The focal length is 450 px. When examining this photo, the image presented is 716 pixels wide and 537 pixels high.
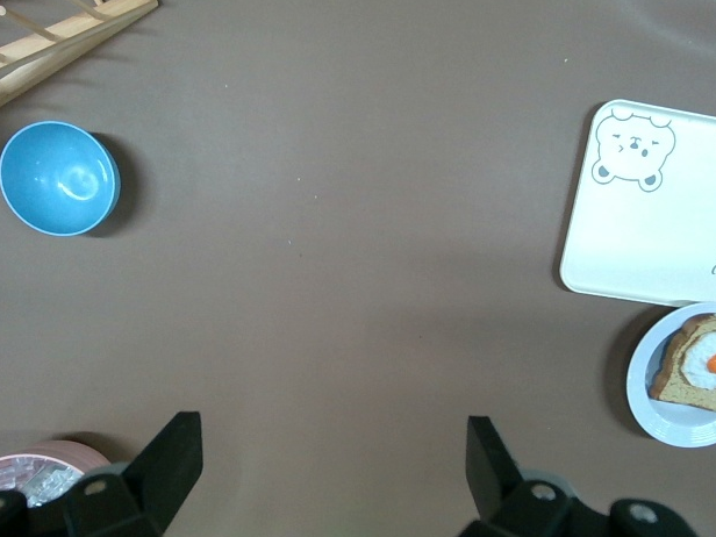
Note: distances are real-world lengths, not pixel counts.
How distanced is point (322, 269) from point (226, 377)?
20.6 cm

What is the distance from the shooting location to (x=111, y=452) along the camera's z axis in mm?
647

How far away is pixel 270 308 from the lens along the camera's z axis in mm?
625

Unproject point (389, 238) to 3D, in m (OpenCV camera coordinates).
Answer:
(0.044, -0.041, 0.617)

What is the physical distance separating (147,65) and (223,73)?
0.315ft

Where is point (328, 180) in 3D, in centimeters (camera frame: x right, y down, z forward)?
(-4.0, -11.7, 60.2)

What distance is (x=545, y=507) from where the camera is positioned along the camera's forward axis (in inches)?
3.96

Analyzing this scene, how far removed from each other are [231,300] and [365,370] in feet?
0.694

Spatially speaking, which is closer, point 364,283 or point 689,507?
point 364,283

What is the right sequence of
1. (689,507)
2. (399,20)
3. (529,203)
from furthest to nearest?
(689,507), (529,203), (399,20)

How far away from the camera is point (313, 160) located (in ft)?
1.960

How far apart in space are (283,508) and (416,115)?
1.963 feet

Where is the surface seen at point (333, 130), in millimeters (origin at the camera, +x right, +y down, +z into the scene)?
(-33, -181, 592)

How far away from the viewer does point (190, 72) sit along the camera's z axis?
574 mm

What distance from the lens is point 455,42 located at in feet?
1.909

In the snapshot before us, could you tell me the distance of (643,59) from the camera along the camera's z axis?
595mm

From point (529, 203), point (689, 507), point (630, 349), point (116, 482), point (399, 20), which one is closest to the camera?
point (116, 482)

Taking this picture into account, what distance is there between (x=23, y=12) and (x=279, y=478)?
2.292 ft

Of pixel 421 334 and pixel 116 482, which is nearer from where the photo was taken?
pixel 116 482

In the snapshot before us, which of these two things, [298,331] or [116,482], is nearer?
[116,482]

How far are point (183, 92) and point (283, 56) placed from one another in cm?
13.6

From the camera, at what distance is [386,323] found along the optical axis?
2.085 feet

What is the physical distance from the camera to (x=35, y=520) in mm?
104
